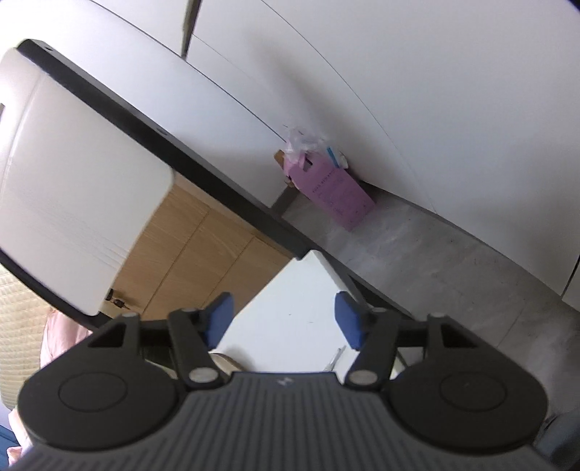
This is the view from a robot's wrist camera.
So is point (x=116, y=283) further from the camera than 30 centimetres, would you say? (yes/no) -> yes
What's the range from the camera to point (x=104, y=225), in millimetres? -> approx. 292 millimetres
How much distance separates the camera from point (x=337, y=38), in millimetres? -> approx. 269 millimetres
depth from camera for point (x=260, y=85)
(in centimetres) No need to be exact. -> approx. 65 centimetres
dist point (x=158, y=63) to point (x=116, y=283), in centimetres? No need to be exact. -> approx. 80 centimetres
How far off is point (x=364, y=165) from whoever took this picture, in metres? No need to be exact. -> approx. 0.67 metres
